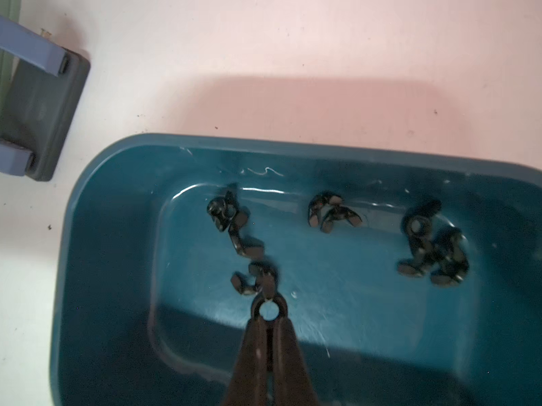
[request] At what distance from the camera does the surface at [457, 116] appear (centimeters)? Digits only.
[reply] 14.9
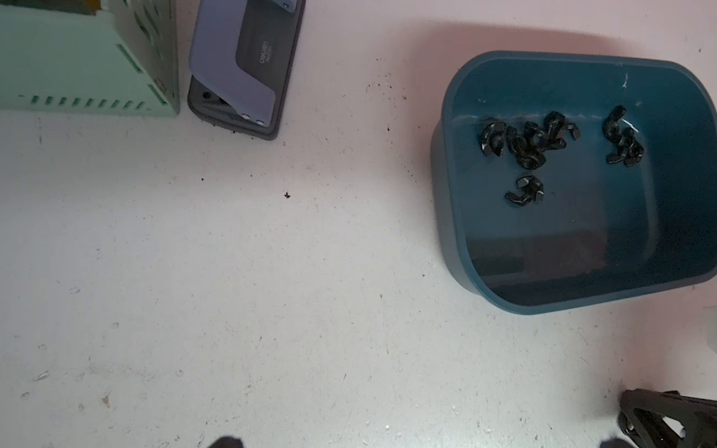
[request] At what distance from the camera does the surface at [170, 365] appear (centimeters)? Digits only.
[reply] 24.9
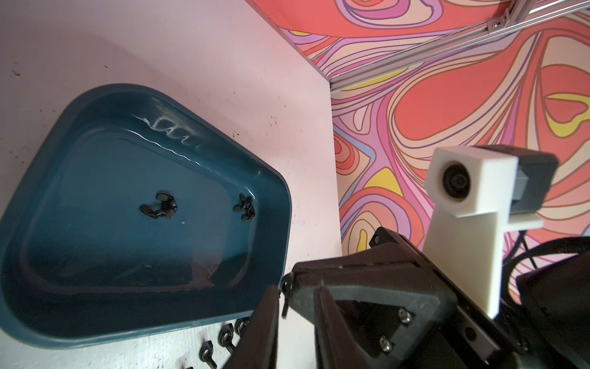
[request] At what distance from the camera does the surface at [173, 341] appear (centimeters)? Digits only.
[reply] 21.8
